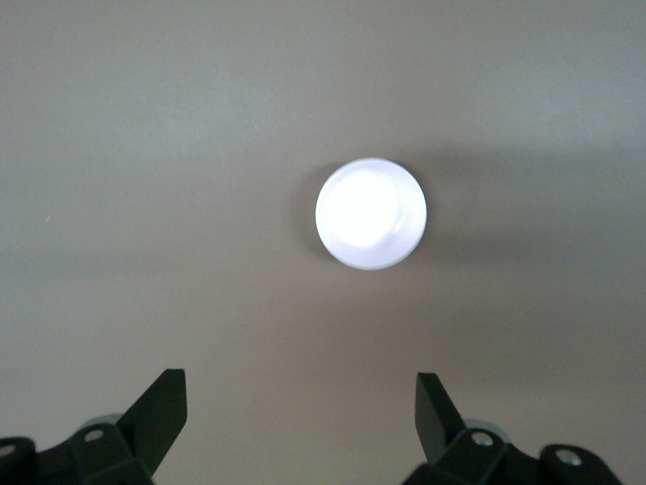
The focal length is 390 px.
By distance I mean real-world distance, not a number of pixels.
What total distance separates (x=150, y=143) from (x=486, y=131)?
38.4 cm

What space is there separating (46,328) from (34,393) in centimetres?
10.3

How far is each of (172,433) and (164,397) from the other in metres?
0.018

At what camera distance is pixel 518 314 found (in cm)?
48.8

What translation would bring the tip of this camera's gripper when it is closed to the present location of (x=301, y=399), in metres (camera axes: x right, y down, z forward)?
(-0.023, 0.143, 0.362)

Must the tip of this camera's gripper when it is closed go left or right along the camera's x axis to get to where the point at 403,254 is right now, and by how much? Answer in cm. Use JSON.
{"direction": "right", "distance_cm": 9.9}

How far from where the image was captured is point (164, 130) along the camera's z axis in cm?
44.8

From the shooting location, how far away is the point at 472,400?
517 mm

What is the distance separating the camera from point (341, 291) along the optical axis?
19.23 inches

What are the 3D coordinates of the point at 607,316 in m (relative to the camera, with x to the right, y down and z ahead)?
(0.351, 0.087, 0.485)

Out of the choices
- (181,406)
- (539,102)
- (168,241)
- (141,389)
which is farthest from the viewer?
(141,389)

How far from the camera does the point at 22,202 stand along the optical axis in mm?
473

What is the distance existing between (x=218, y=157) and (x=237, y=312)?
0.194 meters

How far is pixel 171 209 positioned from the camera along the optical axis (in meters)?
0.470

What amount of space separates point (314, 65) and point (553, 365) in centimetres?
47.3

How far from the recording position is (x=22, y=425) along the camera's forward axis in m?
0.550

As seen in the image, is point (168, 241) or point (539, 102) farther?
point (168, 241)

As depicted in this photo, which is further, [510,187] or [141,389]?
[141,389]

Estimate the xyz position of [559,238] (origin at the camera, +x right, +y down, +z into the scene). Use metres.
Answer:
(0.279, -0.009, 0.464)

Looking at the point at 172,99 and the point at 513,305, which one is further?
the point at 513,305

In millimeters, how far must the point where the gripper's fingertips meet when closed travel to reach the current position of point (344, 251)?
302

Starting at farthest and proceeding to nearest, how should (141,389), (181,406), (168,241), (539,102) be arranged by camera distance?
(141,389)
(168,241)
(539,102)
(181,406)

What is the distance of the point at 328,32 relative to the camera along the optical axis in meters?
0.419

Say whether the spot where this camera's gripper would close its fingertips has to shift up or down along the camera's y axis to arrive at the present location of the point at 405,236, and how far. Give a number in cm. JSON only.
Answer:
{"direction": "up", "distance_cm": 7.4}

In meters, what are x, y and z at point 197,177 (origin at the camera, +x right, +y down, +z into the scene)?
(-0.152, -0.082, 0.460)

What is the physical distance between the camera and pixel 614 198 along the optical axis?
0.451 metres

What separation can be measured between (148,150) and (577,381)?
0.610m
